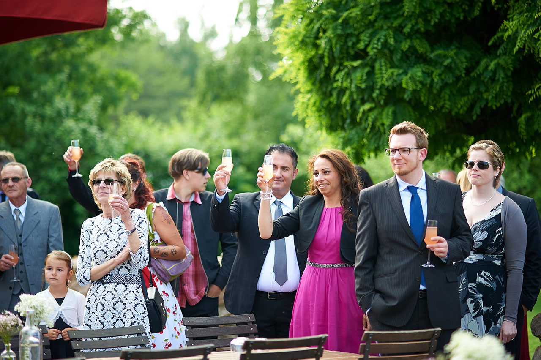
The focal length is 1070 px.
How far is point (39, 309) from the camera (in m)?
6.68
